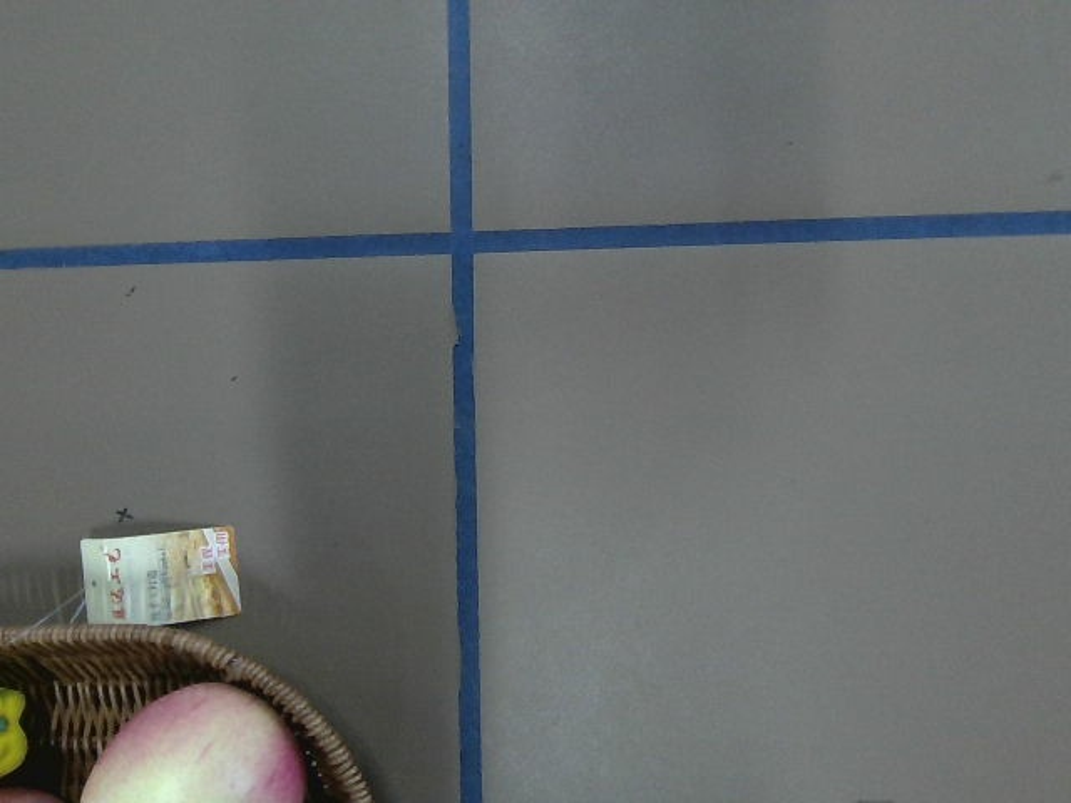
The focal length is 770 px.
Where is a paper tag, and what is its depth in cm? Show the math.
Position in the image: (159, 576)
Opposite edges: (84, 583), (237, 570)
Apparent size = √((237 − 84)² + (583 − 570)²) = 154 px
Actual size ≈ 7.1 cm
Distance from the camera = focal length × actual size / apparent size = 770 × 7.1 / 154 = 35.5 cm
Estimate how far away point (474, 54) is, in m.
0.35
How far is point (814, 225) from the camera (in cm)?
34.2
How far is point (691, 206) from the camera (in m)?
0.35
